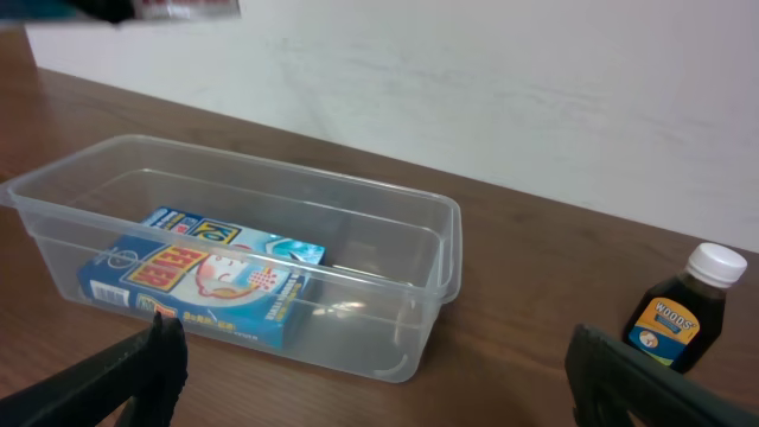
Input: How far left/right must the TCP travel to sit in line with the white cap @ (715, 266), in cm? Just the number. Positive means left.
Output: -23.7
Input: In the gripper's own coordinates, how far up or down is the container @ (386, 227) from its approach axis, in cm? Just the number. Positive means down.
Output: 8.7
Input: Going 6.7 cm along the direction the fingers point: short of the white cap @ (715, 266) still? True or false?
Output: true
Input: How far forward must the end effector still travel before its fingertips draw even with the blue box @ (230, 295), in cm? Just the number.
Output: 14.6
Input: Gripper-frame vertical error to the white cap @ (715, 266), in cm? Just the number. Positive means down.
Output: 7.5
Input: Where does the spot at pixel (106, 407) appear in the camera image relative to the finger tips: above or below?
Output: below
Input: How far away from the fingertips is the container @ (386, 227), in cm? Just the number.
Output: 25.8
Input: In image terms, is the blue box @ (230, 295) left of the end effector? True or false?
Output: true
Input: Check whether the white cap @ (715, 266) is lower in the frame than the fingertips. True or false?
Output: false
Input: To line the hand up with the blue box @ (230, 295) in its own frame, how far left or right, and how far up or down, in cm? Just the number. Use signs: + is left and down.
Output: 10.2, 9.3
